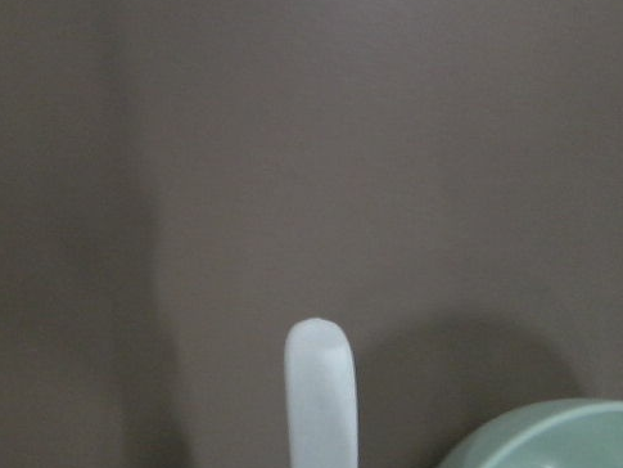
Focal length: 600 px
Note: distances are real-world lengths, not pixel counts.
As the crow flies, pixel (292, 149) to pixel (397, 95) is 49 mm.
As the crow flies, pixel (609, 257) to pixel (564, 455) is 88 mm.
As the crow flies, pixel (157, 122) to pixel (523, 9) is 160 mm.
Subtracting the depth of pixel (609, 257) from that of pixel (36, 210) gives -57 mm.
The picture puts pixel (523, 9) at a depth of 258 mm.
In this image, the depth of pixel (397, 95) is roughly 243 mm.
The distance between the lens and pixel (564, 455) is 235 mm.
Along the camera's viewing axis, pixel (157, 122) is 219 mm out.
